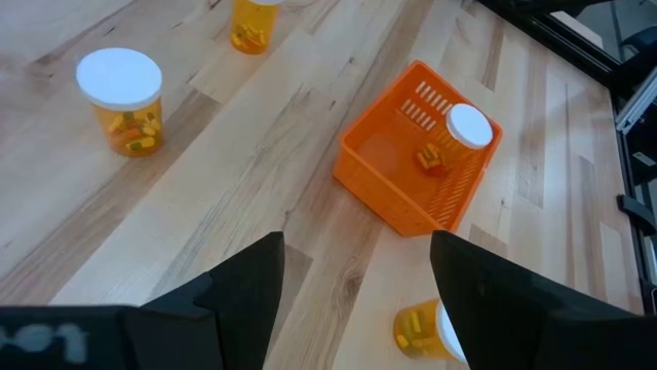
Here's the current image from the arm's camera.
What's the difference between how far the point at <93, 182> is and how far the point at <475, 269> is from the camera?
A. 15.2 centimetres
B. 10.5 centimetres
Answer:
A.
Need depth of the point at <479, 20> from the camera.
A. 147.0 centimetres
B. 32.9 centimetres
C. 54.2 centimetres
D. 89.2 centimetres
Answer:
C.
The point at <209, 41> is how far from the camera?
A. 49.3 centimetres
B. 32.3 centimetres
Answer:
B.
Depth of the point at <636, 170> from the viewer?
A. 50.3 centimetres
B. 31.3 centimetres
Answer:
A.
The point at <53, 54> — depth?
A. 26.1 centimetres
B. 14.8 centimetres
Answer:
A.
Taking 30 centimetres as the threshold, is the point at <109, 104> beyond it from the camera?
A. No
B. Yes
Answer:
A.
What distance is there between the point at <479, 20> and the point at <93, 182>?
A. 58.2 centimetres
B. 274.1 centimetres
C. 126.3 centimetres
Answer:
A.
